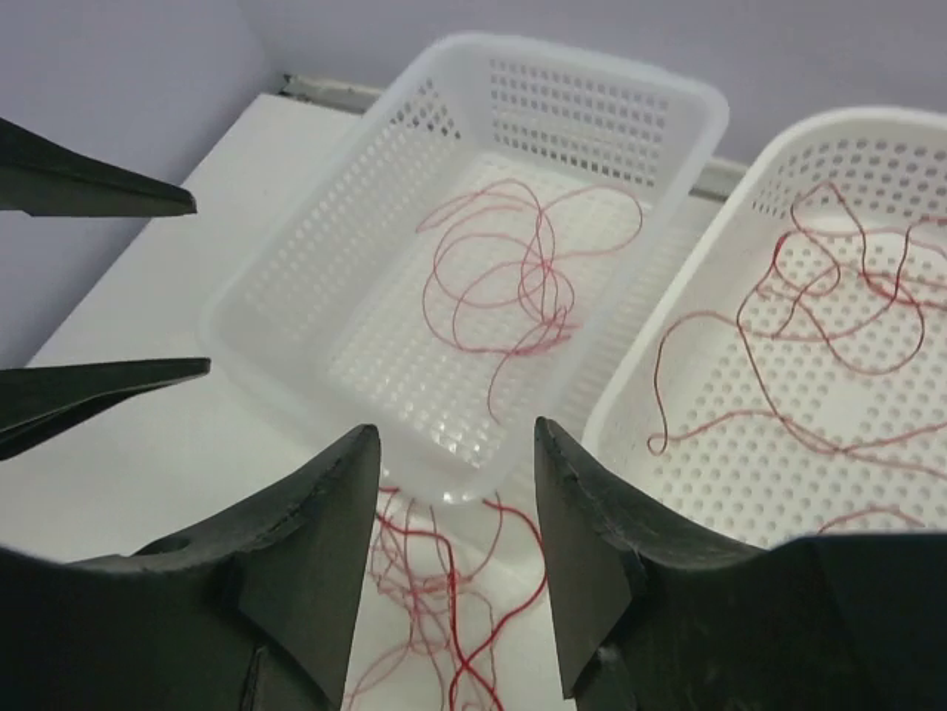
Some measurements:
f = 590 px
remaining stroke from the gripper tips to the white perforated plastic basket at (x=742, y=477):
10.3cm
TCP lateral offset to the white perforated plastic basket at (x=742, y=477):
18.0cm right
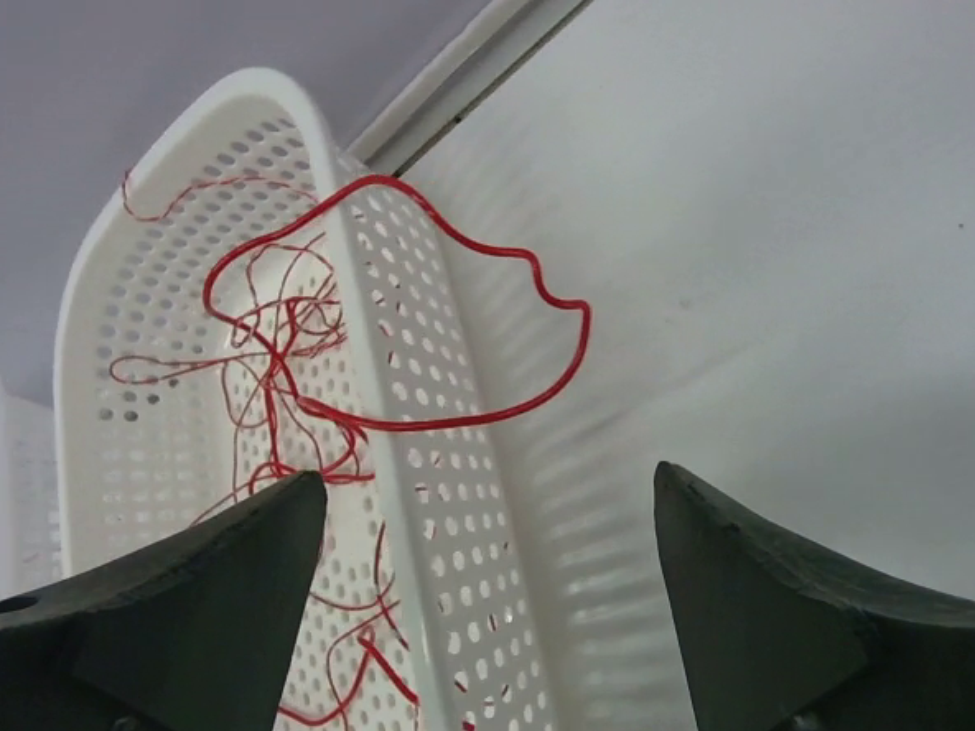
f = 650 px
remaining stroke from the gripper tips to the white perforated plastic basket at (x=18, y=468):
11.2cm
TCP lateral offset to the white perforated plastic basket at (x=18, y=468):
25.6cm left
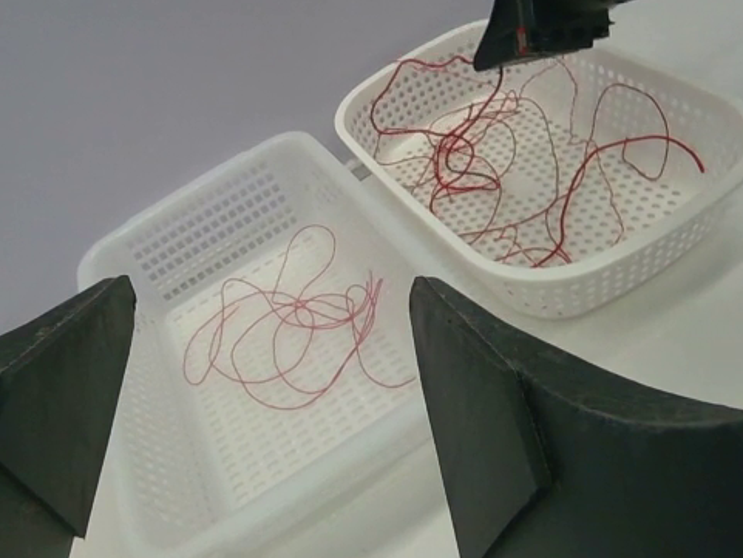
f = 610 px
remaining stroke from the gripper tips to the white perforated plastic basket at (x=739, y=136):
23.8cm
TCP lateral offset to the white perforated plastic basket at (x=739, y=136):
32.8cm right
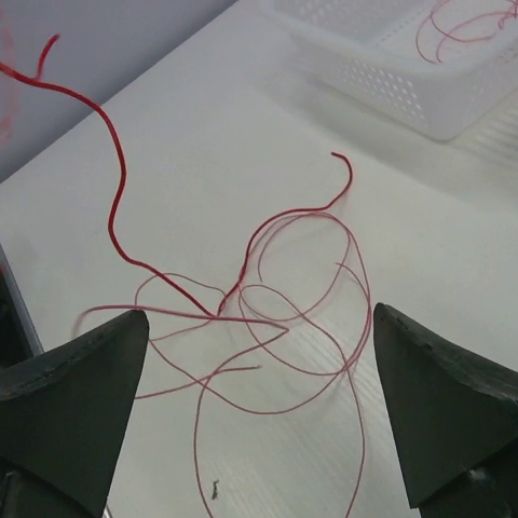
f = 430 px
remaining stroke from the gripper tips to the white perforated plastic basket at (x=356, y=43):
26.6cm
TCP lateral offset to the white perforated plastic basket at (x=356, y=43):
7.2cm right
